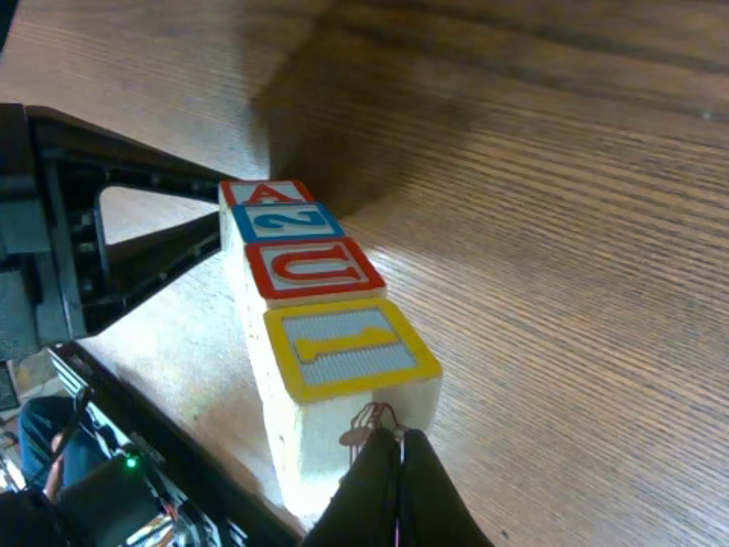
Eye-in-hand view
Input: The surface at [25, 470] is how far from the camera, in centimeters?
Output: About 162.1 cm.
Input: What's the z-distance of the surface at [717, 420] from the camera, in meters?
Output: About 0.120 m.
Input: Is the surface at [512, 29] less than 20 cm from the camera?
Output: Yes.
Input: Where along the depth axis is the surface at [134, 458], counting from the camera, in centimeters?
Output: About 41.1 cm.
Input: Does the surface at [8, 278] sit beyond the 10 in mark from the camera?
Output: No.
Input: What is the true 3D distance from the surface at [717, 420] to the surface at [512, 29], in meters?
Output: About 0.111 m.
